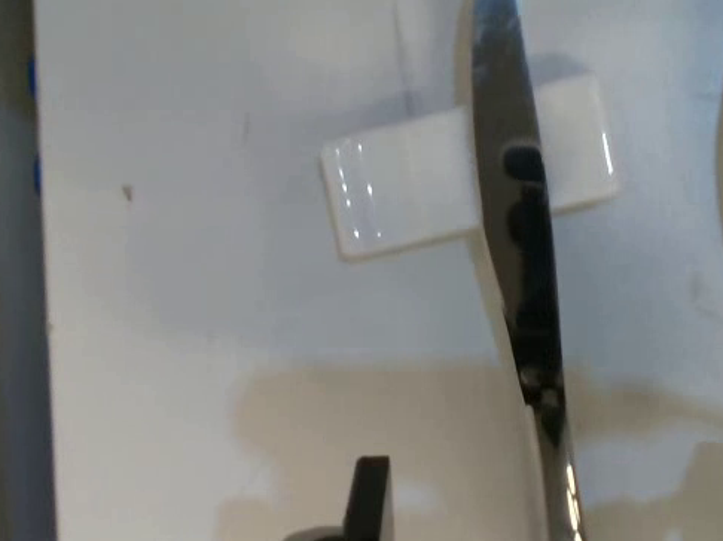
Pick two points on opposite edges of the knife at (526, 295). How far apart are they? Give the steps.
Real size: about 1.4 cm
Edge pixels: (501, 299), (556, 292)
Apparent size = sqrt((556 - 501)^2 + (299 - 292)^2) = 55 px
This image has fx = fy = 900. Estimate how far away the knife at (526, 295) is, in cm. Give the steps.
Depth = focal length * real size / apparent size = 900 * 1.4 / 55 = 22.9 cm
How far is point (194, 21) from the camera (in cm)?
24.6
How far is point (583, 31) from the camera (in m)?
0.229
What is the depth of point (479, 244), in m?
0.236
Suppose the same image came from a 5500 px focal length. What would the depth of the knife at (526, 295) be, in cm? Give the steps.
Depth = focal length * real size / apparent size = 5500 * 1.4 / 55 = 140.0 cm
